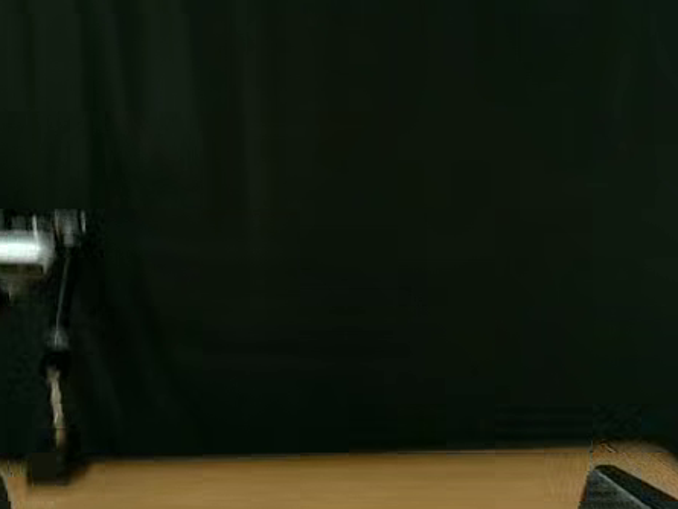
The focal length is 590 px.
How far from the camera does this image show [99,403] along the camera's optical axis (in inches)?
30.19

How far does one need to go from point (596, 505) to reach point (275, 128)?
0.682 metres

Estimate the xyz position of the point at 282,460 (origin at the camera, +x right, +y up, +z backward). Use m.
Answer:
(-0.066, -0.242, -0.679)

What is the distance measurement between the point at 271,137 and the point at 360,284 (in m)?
0.216

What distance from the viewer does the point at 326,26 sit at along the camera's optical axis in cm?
72.2

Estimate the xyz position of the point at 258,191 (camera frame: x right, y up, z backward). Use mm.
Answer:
(-102, 79, -744)

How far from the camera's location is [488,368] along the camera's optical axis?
0.804 m

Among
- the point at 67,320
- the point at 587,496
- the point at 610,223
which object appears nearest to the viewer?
the point at 587,496

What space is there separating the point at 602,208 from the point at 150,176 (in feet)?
1.890

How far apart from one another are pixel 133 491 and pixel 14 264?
273 millimetres

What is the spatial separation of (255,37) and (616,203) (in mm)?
500

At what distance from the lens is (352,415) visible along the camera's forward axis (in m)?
0.798

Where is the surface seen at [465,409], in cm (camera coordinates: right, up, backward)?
(17.1, -21.1, -81.1)

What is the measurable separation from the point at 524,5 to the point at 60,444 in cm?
74.8

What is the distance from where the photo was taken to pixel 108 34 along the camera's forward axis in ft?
2.288

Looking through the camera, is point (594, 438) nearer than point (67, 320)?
No

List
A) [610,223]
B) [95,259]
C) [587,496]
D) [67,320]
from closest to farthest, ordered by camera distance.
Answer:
[587,496]
[67,320]
[95,259]
[610,223]

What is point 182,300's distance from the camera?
2.481 ft

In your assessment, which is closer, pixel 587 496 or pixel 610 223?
pixel 587 496

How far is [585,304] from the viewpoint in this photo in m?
0.804

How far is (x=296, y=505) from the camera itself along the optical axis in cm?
59.2

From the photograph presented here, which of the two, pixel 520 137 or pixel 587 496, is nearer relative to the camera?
pixel 587 496

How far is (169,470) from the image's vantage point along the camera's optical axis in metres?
0.650
